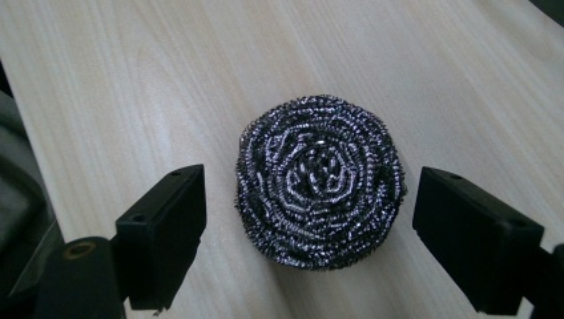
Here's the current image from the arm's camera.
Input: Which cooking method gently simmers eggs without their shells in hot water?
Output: Poaching
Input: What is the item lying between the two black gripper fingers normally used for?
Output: Scrubbing dirty pots and pans
Input: please estimate depth for the spot at 503,253
In cm, please.
Output: 6.3
Input: For the spot at 39,162 and the spot at 375,208, how much farther from the camera is the first in cm?
Output: 4.8
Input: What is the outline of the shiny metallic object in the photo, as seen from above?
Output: Roughly circular
Input: For this image, determine the depth of the spot at 133,277. In cm, please.
Output: 6.4
Input: Estimate depth: the round steel-wool scourer @ 319,181. In cm, please.
Output: 9.2
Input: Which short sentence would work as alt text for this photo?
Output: A metal scourer sits on a pale wood-grain surface between two black gripper fingers.
